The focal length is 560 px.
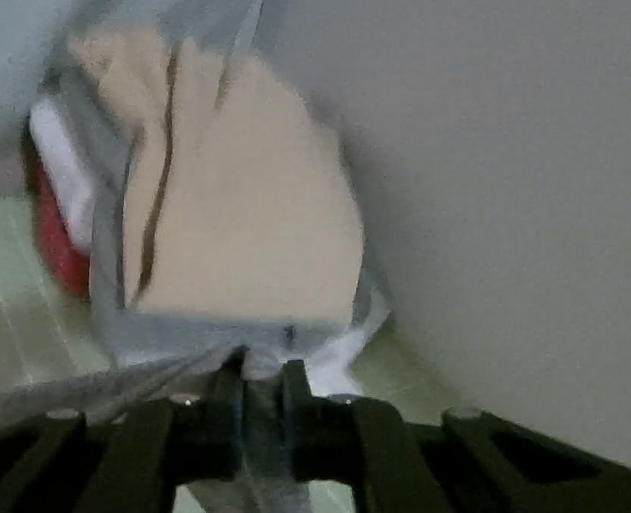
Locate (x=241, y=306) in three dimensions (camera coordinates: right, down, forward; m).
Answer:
(-0.046, 0.031, 0.358)

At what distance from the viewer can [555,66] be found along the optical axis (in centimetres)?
36.4

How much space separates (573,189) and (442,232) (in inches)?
4.78

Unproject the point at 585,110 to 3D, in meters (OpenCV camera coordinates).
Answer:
(0.188, -0.098, 0.354)

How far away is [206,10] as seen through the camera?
52.1cm

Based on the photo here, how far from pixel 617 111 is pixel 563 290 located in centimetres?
13.2

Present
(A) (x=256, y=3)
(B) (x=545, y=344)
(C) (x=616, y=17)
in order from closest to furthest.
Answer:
(C) (x=616, y=17), (B) (x=545, y=344), (A) (x=256, y=3)

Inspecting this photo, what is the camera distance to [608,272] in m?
0.36

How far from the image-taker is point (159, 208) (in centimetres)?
32.8

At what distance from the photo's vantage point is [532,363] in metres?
0.41

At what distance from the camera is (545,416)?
16.07 inches

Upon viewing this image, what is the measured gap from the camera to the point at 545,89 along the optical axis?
1.228 feet

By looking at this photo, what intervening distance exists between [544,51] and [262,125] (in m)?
0.21

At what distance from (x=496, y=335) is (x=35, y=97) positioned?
44.2 cm

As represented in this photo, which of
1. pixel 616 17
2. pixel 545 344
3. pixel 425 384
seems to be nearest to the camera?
pixel 616 17

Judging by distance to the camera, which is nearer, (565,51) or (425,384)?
(565,51)

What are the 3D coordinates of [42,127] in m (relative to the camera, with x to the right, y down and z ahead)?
(-0.231, -0.110, 0.439)

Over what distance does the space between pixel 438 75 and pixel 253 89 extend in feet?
0.49

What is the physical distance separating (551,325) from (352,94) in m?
0.27

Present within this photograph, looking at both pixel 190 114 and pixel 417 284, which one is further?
pixel 417 284

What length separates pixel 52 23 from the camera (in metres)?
0.41

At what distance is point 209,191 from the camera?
0.35 m

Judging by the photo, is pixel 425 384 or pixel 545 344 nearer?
pixel 545 344
